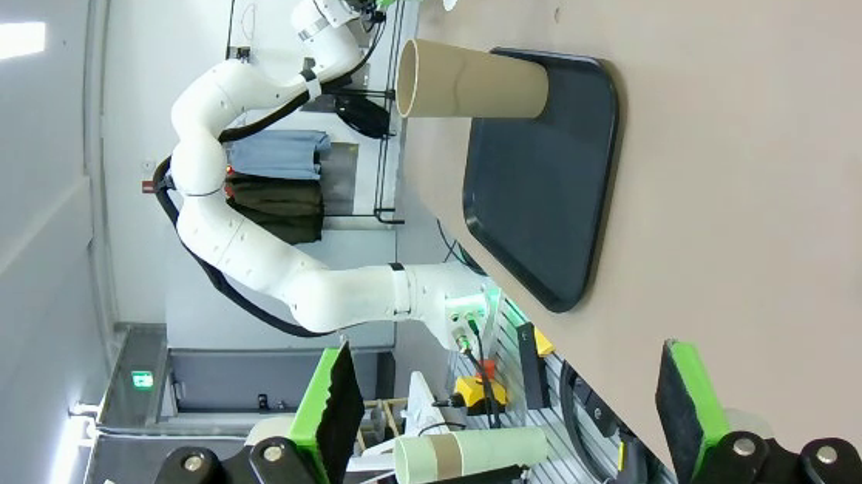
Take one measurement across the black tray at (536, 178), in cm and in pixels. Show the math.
Real size ≈ 26.4 cm
Opposite edges: (522, 283), (554, 55)
Apparent size = √((554 - 522)² + (283 - 55)²) = 230 px
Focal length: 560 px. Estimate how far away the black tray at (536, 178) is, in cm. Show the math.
Depth = focal length × real size / apparent size = 560 × 26.4 / 230 = 64.3 cm
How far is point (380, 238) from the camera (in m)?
4.639
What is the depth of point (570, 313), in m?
0.574
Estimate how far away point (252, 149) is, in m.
3.942
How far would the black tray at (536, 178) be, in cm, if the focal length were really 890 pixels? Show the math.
Depth = focal length × real size / apparent size = 890 × 26.4 / 230 = 102.2 cm
